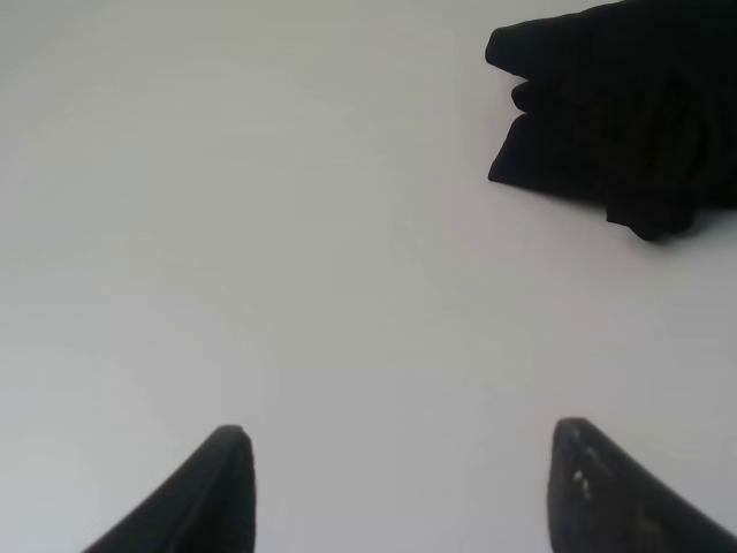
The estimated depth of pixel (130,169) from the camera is 44.6 cm.
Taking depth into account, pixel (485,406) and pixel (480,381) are 1.4 cm apart.
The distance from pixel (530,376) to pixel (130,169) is 27.5 cm.
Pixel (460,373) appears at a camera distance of 37.6 cm.
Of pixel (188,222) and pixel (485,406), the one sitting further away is pixel (188,222).
